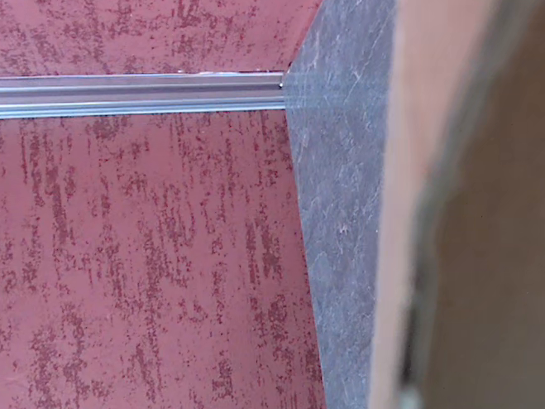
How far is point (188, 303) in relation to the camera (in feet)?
2.33

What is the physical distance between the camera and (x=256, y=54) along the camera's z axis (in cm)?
70.7

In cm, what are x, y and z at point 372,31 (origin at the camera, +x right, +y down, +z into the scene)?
(8.1, -12.5, 43.0)

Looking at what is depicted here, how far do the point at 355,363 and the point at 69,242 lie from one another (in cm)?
37.0

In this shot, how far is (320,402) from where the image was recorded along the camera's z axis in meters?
0.71

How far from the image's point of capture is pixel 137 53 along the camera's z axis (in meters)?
0.68

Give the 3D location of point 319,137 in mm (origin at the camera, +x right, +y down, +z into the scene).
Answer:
(54, -65, 585)

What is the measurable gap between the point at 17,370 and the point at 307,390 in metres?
0.33

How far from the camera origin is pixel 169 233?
0.72 metres

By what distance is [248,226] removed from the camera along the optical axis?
2.432 ft

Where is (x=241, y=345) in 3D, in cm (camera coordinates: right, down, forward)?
(-3.2, 16.7, 70.9)

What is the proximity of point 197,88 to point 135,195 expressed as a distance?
149 millimetres

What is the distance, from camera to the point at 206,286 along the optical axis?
717 mm

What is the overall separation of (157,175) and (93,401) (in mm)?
259

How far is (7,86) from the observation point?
2.298 feet

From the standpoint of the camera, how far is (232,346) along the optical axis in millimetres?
708
